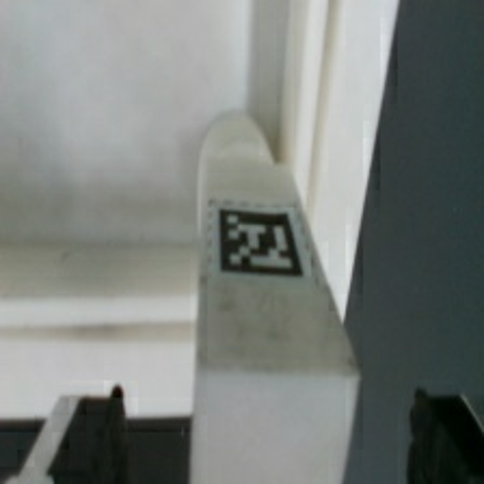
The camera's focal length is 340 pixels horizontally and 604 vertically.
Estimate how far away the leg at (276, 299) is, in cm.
7.9
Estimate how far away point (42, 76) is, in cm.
13.3
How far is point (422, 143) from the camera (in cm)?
16.7
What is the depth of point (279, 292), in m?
0.08
